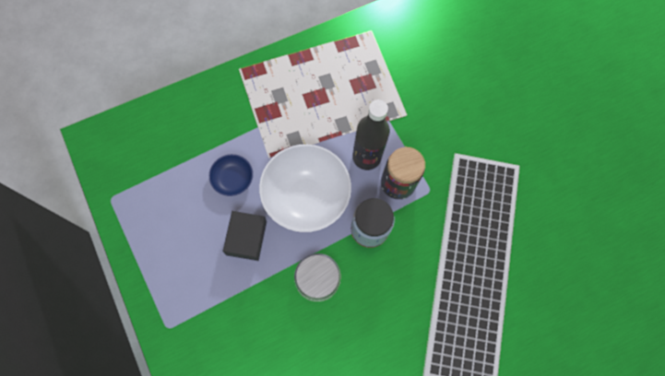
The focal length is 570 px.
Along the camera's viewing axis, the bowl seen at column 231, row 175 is 1.124 meters out.
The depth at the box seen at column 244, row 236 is 1.046 meters.
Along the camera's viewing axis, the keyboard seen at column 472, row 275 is 1.072 meters out.
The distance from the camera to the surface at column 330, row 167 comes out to 1.108 meters.
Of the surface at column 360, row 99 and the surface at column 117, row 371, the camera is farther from the surface at column 117, row 371.
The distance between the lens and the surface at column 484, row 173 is 1.127 meters.
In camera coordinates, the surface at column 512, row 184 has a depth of 1.122 meters.
